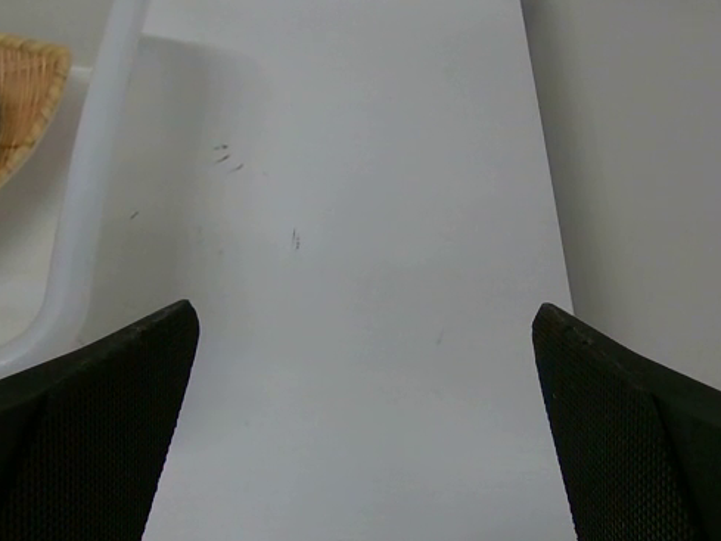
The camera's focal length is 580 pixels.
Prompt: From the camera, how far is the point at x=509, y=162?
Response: It's about 51.0 cm away.

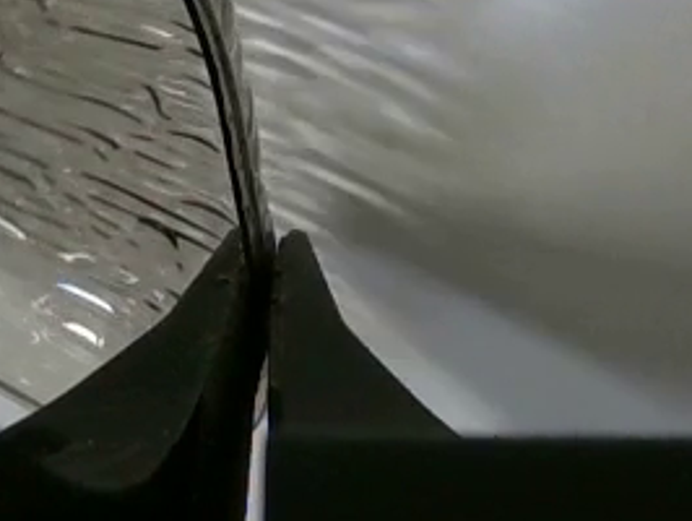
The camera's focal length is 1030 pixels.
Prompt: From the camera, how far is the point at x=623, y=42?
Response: It's about 11.2 cm away.

